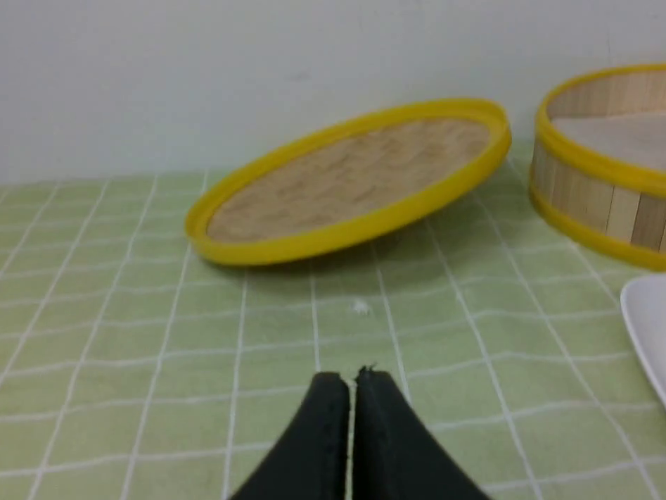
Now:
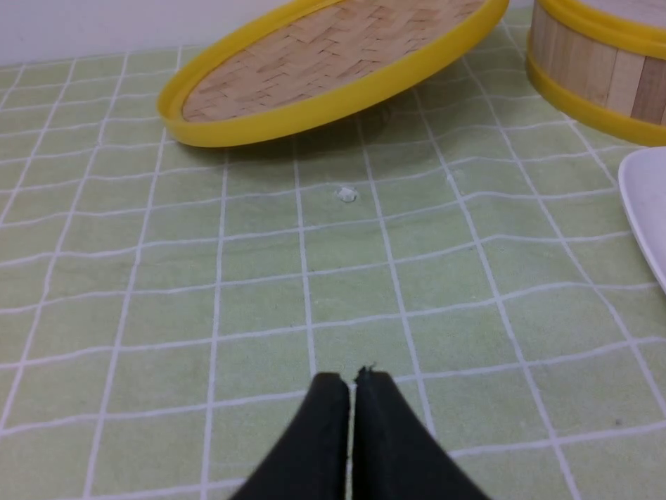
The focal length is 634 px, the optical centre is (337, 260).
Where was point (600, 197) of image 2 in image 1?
[604, 318]
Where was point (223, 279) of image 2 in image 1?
[240, 390]
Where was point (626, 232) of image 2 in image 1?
[629, 352]
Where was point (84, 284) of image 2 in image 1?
[105, 392]
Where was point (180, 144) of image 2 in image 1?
[203, 260]
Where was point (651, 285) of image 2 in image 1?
[655, 405]
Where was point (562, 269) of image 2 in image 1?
[569, 387]
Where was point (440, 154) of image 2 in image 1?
[450, 273]
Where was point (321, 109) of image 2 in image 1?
[339, 231]
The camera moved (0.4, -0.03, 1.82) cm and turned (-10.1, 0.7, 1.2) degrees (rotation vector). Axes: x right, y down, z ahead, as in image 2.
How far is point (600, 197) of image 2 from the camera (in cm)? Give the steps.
In image 1: (604, 318)
Lens distortion: small
Corrected for the turn = (604, 318) rotated by (10.1, -0.7, -1.2) degrees = (595, 200)
Shift in x = 595 - 600 = -5 px, too small to triangulate
Estimated depth ≈ 37.4 cm
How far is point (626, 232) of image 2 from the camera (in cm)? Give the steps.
In image 1: (629, 352)
Lens distortion: small
Corrected for the turn = (629, 352) rotated by (10.1, -0.7, -1.2) degrees = (618, 233)
Shift in x = 618 - 626 = -8 px, too small to triangulate
Estimated depth ≈ 35.0 cm
